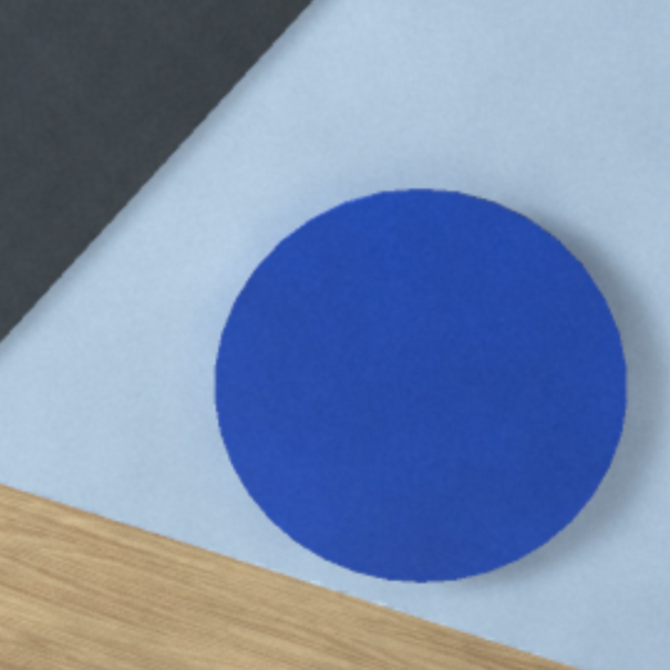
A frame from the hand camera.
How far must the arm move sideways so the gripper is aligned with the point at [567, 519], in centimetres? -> right 4.1 cm
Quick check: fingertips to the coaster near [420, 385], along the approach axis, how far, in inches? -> 4.1 in
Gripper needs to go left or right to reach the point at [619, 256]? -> right
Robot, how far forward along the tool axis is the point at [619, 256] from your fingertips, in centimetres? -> 10.8 cm
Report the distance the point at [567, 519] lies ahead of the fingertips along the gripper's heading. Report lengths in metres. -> 0.104 m
